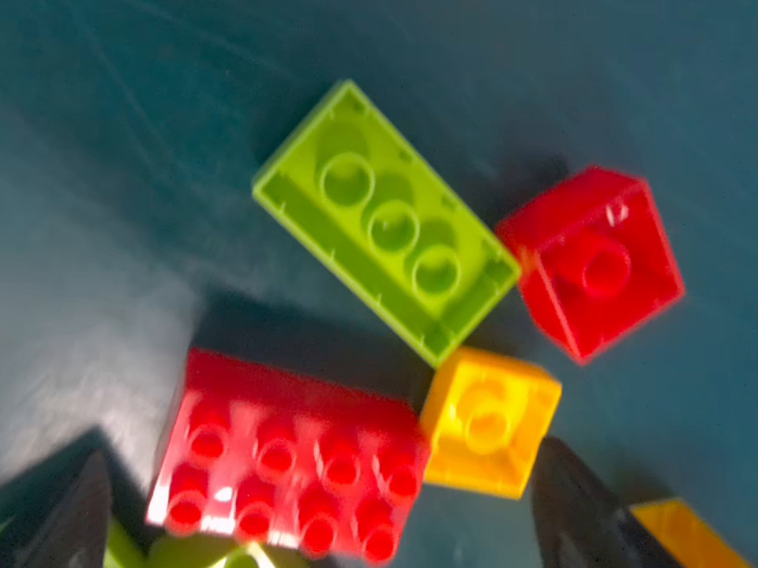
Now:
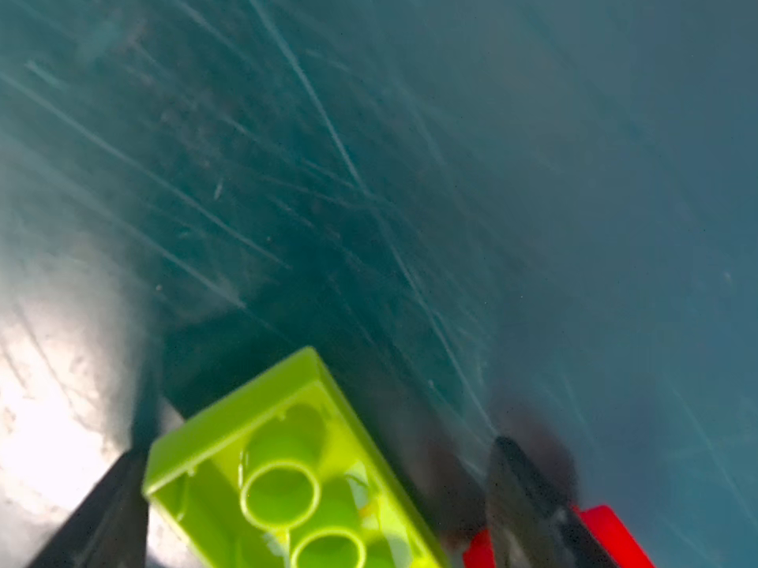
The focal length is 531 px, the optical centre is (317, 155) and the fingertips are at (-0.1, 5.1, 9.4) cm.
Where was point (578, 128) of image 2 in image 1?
out of view
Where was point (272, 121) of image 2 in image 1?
out of view
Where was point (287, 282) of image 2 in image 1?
[314, 48]
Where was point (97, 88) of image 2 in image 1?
out of view
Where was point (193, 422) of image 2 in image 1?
[272, 150]
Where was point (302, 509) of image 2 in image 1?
[364, 192]
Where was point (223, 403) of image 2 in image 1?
[291, 135]
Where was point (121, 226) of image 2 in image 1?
[193, 31]
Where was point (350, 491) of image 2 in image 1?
[395, 176]
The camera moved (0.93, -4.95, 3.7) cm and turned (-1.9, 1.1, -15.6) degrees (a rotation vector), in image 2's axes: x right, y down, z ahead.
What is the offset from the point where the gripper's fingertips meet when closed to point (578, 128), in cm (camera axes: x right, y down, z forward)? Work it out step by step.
Match in image 1: out of view, so can't triangulate
Estimated depth ~ 9.3 cm
Right of the camera = (x - centre x) * depth / focal length = (578 - 317) * 9.3 / 531 = 4.6 cm
Down from the camera = (y - centre y) * depth / focal length = (128 - 155) * 9.3 / 531 = -0.5 cm
Offset = (right, down, depth) - fingertips = (4.6, -0.5, 9.3) - (-0.1, 5.1, 9.4) = (4.7, -5.6, -0.1) cm
Between the fingers? no
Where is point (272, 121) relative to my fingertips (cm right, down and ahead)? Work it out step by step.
Match in image 1: out of view, so can't triangulate
Estimated depth ~ 8.6 cm
Right of the camera = (x - centre x) * depth / focal length = (272 - 317) * 8.6 / 531 = -0.7 cm
Down from the camera = (y - centre y) * depth / focal length = (121 - 155) * 8.6 / 531 = -0.6 cm
Offset = (right, down, depth) - fingertips = (-0.7, -0.6, 8.6) - (-0.1, 5.1, 9.4) = (-0.6, -5.7, -0.8) cm
Between the fingers? no
